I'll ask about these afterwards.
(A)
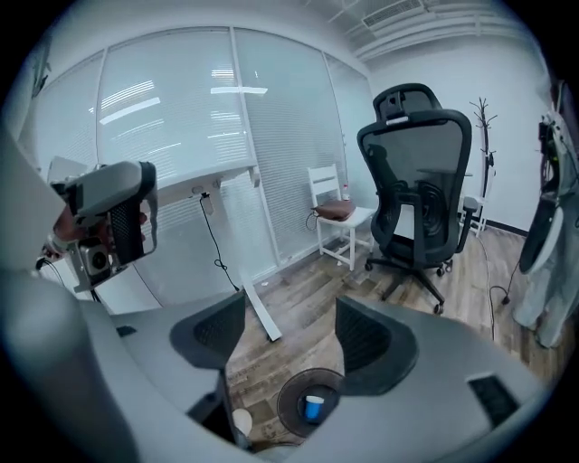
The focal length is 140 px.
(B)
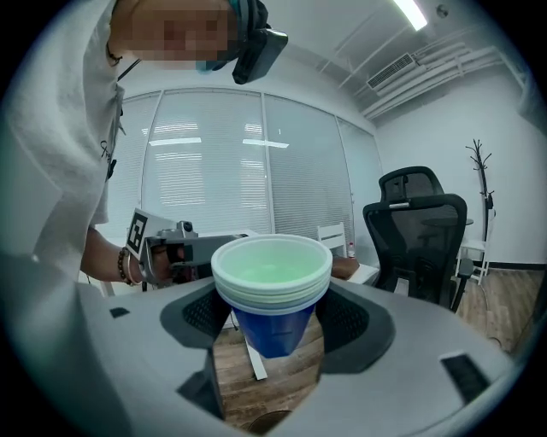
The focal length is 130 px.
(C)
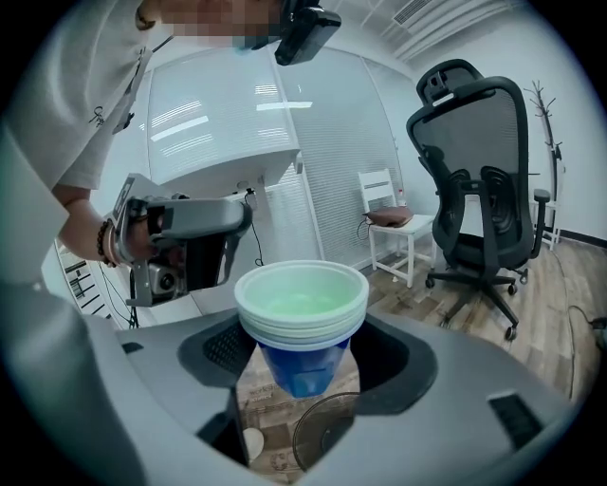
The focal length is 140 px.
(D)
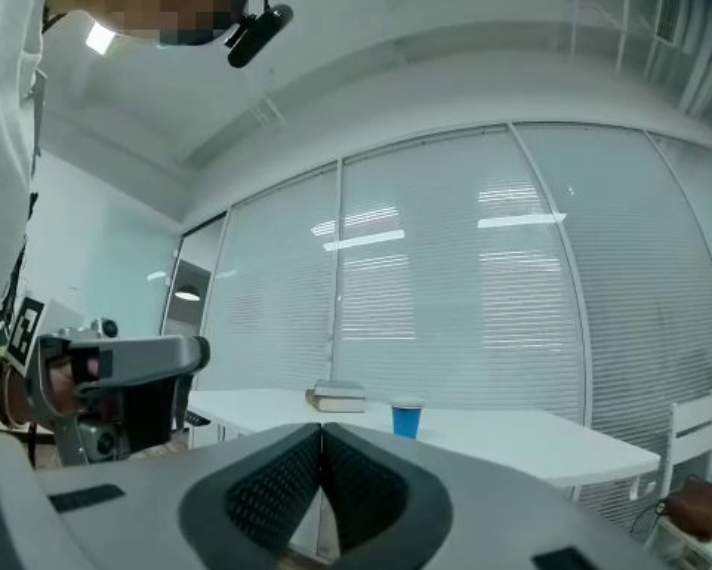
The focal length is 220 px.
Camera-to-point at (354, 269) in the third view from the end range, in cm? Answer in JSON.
{"answer_cm": 93.2}
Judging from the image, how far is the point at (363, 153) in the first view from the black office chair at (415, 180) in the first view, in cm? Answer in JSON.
{"answer_cm": 29.3}
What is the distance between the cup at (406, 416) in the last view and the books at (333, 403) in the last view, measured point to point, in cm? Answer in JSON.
{"answer_cm": 28.8}
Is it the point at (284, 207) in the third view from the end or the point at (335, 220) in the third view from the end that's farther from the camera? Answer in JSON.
{"answer": "point at (335, 220) in the third view from the end"}
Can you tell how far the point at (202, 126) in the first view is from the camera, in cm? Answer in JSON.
{"answer_cm": 70.0}
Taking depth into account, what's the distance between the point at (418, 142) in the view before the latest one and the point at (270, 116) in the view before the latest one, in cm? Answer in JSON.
{"answer_cm": 95.8}
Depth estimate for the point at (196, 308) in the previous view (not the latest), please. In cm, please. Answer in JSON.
{"answer_cm": 87.8}
